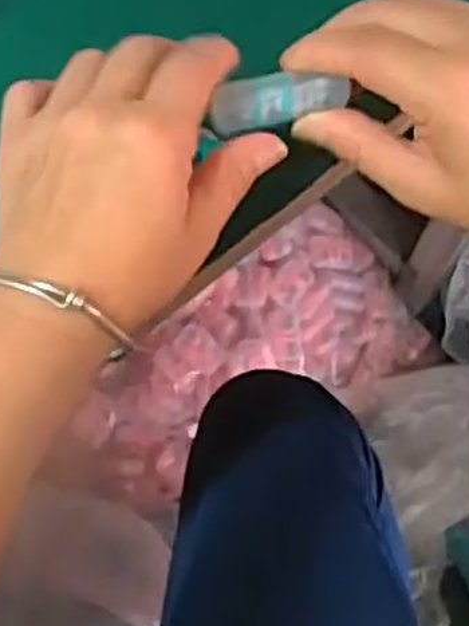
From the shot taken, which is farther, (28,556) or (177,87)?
(28,556)

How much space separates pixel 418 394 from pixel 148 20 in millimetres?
698

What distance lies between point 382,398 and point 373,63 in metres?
0.746

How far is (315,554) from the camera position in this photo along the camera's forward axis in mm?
551

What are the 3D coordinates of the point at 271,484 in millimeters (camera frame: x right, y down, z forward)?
(23, 109, 575)

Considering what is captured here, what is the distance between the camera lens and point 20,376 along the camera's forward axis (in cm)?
28.0

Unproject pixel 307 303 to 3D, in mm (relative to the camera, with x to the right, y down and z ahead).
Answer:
(82, -11, 1033)

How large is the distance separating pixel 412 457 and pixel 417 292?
0.637ft

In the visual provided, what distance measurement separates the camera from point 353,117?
13.96 inches

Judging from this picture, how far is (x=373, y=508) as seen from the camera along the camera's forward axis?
60.1cm

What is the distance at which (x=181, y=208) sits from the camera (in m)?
0.311

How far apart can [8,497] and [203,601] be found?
11.55 inches

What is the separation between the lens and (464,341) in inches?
41.32

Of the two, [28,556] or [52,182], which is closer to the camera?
[52,182]

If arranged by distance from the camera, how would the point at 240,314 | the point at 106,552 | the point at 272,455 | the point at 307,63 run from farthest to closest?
the point at 240,314, the point at 106,552, the point at 272,455, the point at 307,63

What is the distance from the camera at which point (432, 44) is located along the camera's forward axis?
32.7 cm

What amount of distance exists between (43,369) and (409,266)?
32.18 inches

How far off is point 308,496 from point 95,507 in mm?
347

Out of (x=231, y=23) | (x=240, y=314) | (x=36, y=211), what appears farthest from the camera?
(x=240, y=314)

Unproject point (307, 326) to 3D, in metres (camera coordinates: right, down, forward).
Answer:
(0.082, 0.015, 1.033)

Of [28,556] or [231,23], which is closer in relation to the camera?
[231,23]

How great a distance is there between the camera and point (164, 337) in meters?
0.997

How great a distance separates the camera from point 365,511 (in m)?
0.588
